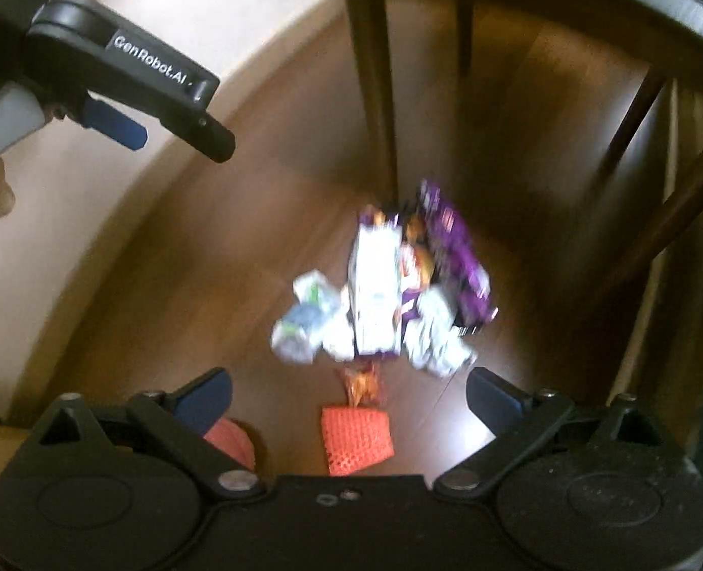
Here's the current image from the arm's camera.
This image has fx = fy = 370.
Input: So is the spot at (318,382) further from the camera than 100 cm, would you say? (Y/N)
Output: N
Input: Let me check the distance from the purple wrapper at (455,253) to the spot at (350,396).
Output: Approx. 23.9 cm
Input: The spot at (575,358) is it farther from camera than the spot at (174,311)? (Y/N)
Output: N
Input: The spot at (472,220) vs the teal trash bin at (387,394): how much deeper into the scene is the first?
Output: Not in frame
